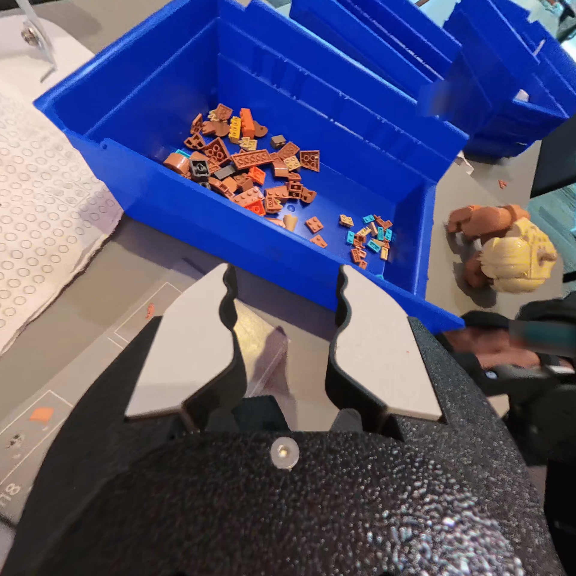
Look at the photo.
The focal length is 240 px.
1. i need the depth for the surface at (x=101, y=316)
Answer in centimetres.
Depth: 18.7 centimetres.
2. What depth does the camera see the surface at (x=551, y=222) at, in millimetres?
Depth: 2075 millimetres.
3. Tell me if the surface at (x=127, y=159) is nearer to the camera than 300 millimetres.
Yes
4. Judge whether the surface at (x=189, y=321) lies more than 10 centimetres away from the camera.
No
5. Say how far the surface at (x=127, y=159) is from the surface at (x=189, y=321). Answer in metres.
0.110 metres
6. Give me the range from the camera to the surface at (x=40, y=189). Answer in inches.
Approximately 7.2 inches.
